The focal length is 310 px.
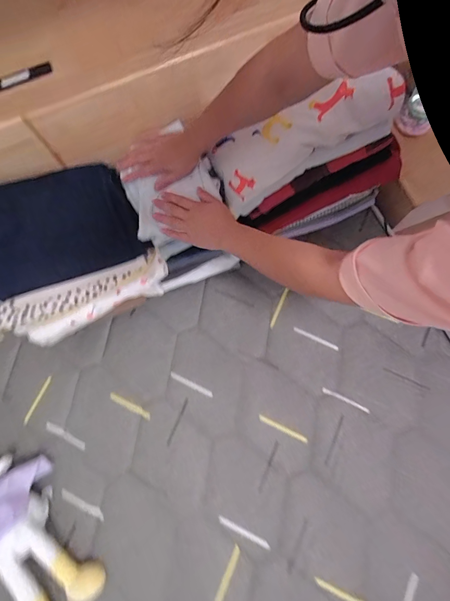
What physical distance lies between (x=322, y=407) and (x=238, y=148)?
22.78 inches

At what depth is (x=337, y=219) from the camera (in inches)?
30.72

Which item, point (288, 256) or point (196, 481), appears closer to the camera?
point (288, 256)

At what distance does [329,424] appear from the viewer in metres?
0.693

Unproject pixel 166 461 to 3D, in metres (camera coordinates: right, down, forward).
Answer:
(-0.130, 0.360, 0.682)

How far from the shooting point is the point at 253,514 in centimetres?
65.5

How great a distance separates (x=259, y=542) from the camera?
25.22 inches

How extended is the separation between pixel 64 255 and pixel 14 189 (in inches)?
6.51

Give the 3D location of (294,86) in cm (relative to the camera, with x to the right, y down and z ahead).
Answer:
(8.7, -26.9, 38.5)

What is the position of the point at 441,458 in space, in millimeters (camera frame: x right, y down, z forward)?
(472, 345, 667)

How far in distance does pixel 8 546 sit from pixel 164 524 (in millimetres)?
296

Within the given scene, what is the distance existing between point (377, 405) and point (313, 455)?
0.603ft

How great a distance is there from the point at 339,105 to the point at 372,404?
0.603 m

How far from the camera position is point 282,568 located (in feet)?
2.063

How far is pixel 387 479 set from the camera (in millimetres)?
661

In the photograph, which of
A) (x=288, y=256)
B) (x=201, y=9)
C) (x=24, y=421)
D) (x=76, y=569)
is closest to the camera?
(x=288, y=256)

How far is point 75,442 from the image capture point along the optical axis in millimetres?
702

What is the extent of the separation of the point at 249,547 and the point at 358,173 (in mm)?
800

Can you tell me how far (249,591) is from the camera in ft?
2.051

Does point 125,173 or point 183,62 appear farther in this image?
point 125,173

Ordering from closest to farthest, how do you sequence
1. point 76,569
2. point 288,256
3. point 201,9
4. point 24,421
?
point 288,256, point 201,9, point 76,569, point 24,421

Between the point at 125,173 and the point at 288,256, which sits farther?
the point at 125,173

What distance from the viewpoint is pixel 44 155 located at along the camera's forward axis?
55.2 cm
